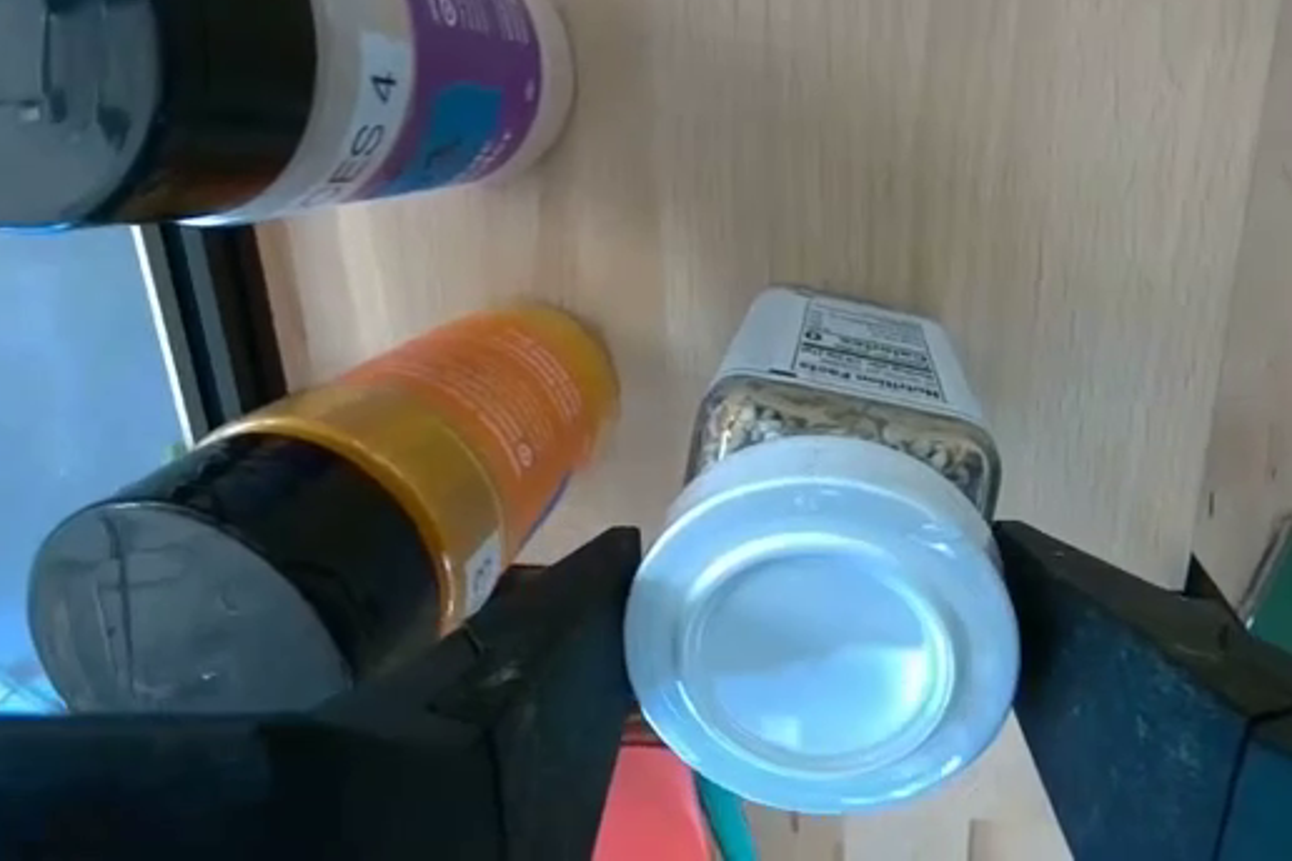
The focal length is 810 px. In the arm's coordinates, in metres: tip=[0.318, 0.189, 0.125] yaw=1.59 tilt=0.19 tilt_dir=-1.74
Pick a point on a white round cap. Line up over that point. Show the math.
White round cap: pixel (822, 634)
Where the gripper would land: (821, 558)
Offset right in the picture ≈ 0.003 m
Offset up in the picture ≈ 0.005 m, after correcting for the viewing angle (in raw pixels, the point is below the landing spot)
Picture right, in the arm's axes = (cos(yaw), sin(yaw)) = (cos(1.59), sin(1.59)) = (-0.019, 1.000)
Picture up, in the arm's axes = (-sin(yaw), cos(yaw)) = (-1.000, -0.019)
Move = offset right * picture right + offset up * picture up = 0.003 * (-0.019, 1.000) + 0.005 * (-1.000, -0.019) = (-0.005, 0.003) m
Goal = tip + move = (0.318, 0.189) + (-0.005, 0.003) = (0.313, 0.192) m
Distance to move = sqrt((-0.005)^2 + 0.003^2) = 0.006 m
Lined up already (within 0.02 m)? 0.006 < 0.02, so yes
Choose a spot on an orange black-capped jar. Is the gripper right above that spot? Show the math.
Orange black-capped jar: pixel (316, 524)
Where the gripper would land: (821, 558)
Offset right in the picture ≈ -0.061 m
Offset up in the picture ≈ 0.009 m
Picture right, in the arm's axes = (cos(yaw), sin(yaw)) = (cos(1.59), sin(1.59)) = (-0.019, 1.000)
Picture up, in the arm's axes = (-sin(yaw), cos(yaw)) = (-1.000, -0.019)
Move = offset right * picture right + offset up * picture up = -0.061 * (-0.019, 1.000) + 0.009 * (-1.000, -0.019) = (-0.008, -0.061) m
Goal = tip + move = (0.318, 0.189) + (-0.008, -0.061) = (0.310, 0.128) m
Distance to move = sqrt((-0.008)^2 + (-0.061)^2) = 0.062 m
Lined up (within 0.02 m)? 0.062 >= 0.02, so no
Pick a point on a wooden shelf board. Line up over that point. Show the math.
Wooden shelf board: pixel (1117, 211)
Where the gripper would land: (821, 558)
Offset right in the picture ≈ 0.053 m
Offset up in the picture ≈ 0.041 m
Picture right, in the arm's axes = (cos(yaw), sin(yaw)) = (cos(1.59), sin(1.59)) = (-0.019, 1.000)
Picture up, in the arm's axes = (-sin(yaw), cos(yaw)) = (-1.000, -0.019)
Move = offset right * picture right + offset up * picture up = 0.053 * (-0.019, 1.000) + 0.041 * (-1.000, -0.019) = (-0.042, 0.052) m
Goal = tip + move = (0.318, 0.189) + (-0.042, 0.052) = (0.276, 0.241) m
Distance to move = sqrt((-0.042)^2 + 0.052^2) = 0.067 m
Lined up already (within 0.02 m)? 0.067 >= 0.02, so no
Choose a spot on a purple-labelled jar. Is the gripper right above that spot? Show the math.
Purple-labelled jar: pixel (266, 73)
Where the gripper would land: (821, 558)
Offset right in the picture ≈ -0.060 m
Offset up in the picture ≈ 0.061 m
Picture right, in the arm's axes = (cos(yaw), sin(yaw)) = (cos(1.59), sin(1.59)) = (-0.019, 1.000)
Picture up, in the arm's axes = (-sin(yaw), cos(yaw)) = (-1.000, -0.019)
Move = offset right * picture right + offset up * picture up = -0.060 * (-0.019, 1.000) + 0.061 * (-1.000, -0.019) = (-0.060, -0.061) m
Goal = tip + move = (0.318, 0.189) + (-0.060, -0.061) = (0.258, 0.128) m
Distance to move = sqrt((-0.060)^2 + (-0.061)^2) = 0.086 m
Lined up (within 0.02 m)? 0.086 >= 0.02, so no
